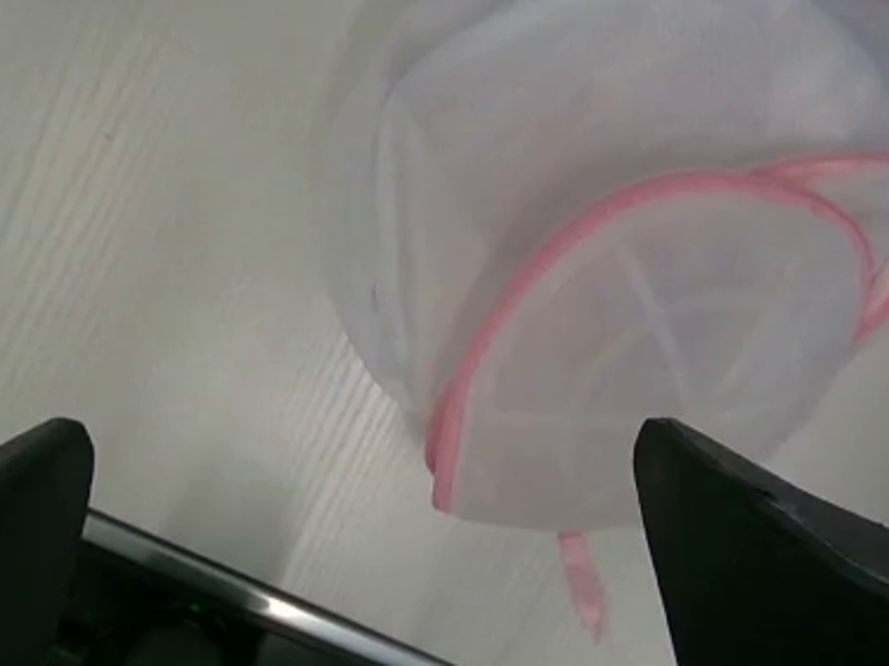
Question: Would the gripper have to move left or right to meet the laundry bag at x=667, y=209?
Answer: right

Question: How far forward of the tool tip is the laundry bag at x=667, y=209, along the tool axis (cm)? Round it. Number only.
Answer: 13

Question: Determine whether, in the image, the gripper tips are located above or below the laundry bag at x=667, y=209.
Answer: below

